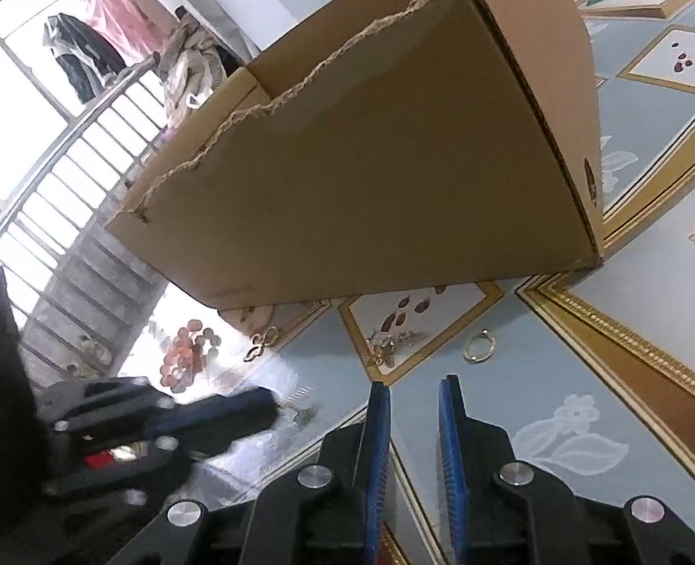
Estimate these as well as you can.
Find the difference in distance from the camera, the spot at (659,60) versus the spot at (369,171).
Answer: Roughly 3.0 centimetres
Would the spot at (355,383) be farther from the viewpoint than the spot at (416,137)? Reply YES or NO.
Answer: YES
The spot at (394,160) is how far from the camera?
Answer: Roughly 13.4 centimetres
distance from camera to the spot at (433,255)?
Answer: Roughly 17.2 centimetres
What's the depth to the spot at (228,28)?
Answer: Roughly 176.1 centimetres
